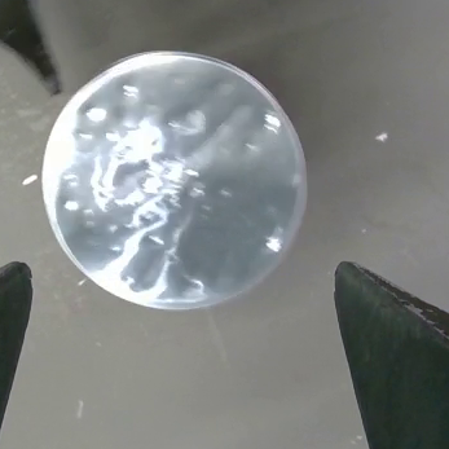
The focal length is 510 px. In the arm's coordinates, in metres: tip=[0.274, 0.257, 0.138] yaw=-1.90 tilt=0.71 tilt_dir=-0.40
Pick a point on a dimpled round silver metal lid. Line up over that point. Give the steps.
Dimpled round silver metal lid: pixel (176, 184)
Going straight down, the gripper lands at: (180, 260)
Offset right in the picture ≈ -0.001 m
Offset up in the picture ≈ 0.025 m
Picture right, in the arm's axes = (cos(yaw), sin(yaw)) = (cos(-1.90), sin(-1.90)) = (-0.323, -0.946)
Picture up, in the arm's axes = (-sin(yaw), cos(yaw)) = (0.946, -0.323)
Move = offset right * picture right + offset up * picture up = -0.001 * (-0.323, -0.946) + 0.025 * (0.946, -0.323) = (0.024, -0.007) m
New position = tip + move = (0.274, 0.257) + (0.024, -0.007) = (0.298, 0.250) m
Distance to move = sqrt(0.024^2 + (-0.007)^2) = 0.025 m
Already lined up (within 0.02 m)? 0.025 >= 0.02, so no
